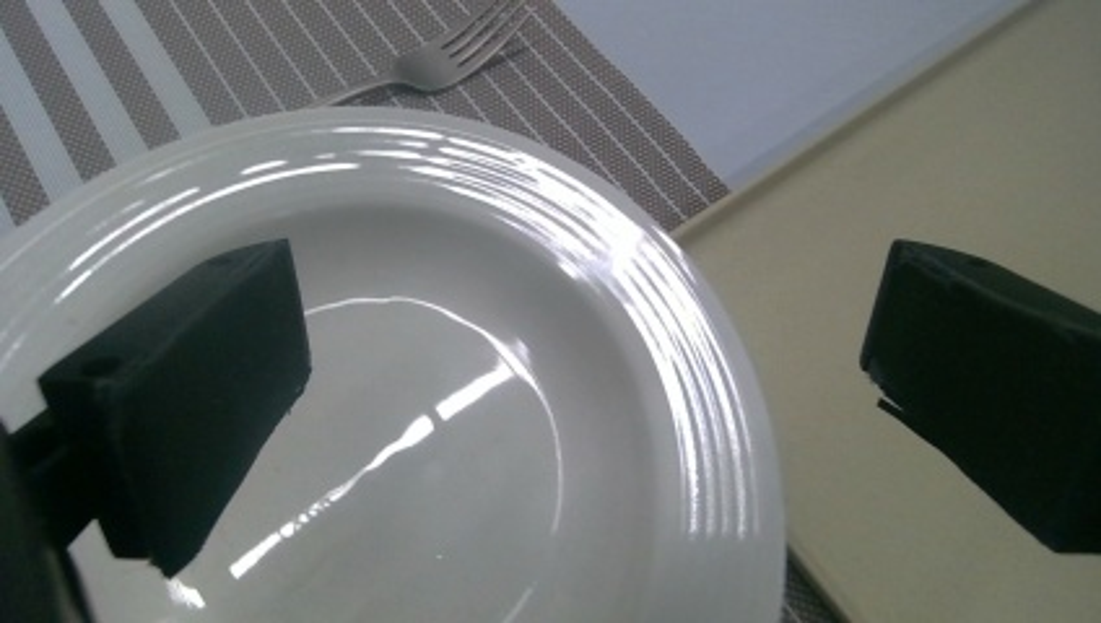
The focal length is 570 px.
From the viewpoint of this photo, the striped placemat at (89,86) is 20.5cm away.
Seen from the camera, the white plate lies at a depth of 17.3cm.
